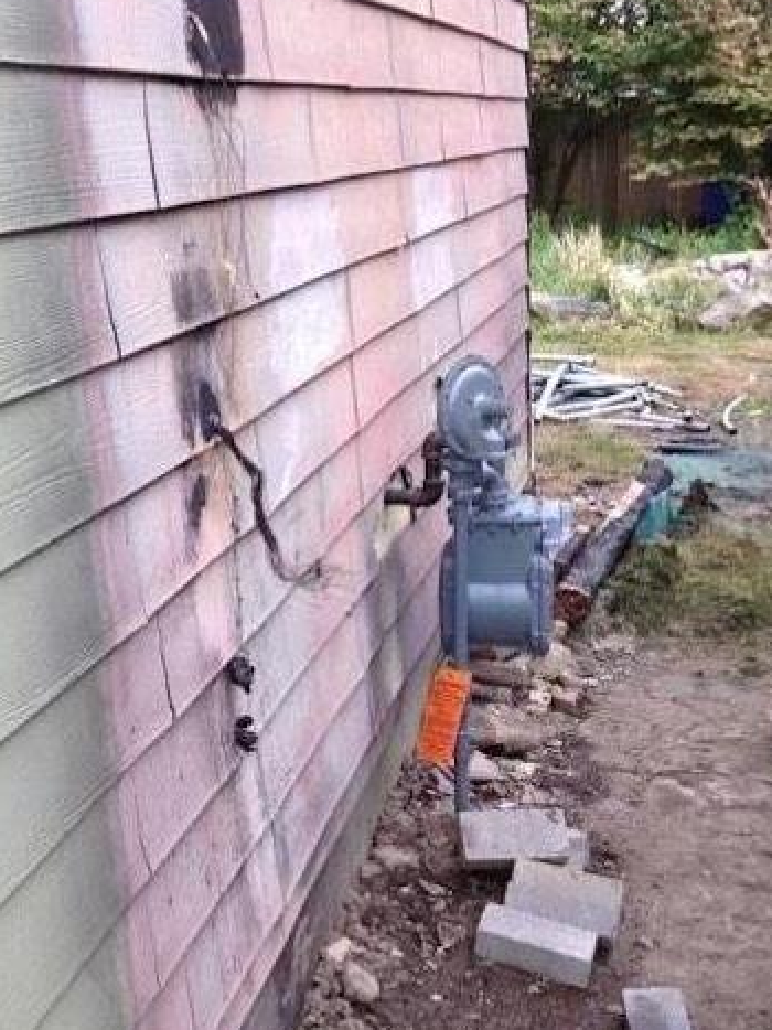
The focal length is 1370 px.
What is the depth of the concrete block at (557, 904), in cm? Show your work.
Opposite edges: (510, 877), (622, 914)
Real size ≈ 30.0 cm
Size in pixels = √((622 − 510)² + (914 − 877)²) = 118 px
Distance = focal length × real size ÷ size in pixels = 1370 × 30.0 ÷ 118 = 348.3 cm
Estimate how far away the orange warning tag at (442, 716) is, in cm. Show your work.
Opposite edges: (454, 665), (430, 767)
Real size ≈ 26.8 cm
Size in pixels = √((454 − 430)² + (767 − 665)²) = 105 px
Distance = focal length × real size ÷ size in pixels = 1370 × 26.8 ÷ 105 = 349.7 cm
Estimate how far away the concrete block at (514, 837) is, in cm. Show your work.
Opposite edges: (458, 840), (572, 833)
Real size ≈ 30.7 cm
Size in pixels = √((572 − 458)² + (840 − 833)²) = 114 px
Distance = focal length × real size ÷ size in pixels = 1370 × 30.7 ÷ 114 = 368.9 cm
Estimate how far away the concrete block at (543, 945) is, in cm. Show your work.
Opposite edges: (476, 930), (593, 962)
Real size ≈ 29.5 cm
Size in pixels = √((593 − 476)² + (962 − 930)²) = 121 px
Distance = focal length × real size ÷ size in pixels = 1370 × 29.5 ÷ 121 = 334.0 cm
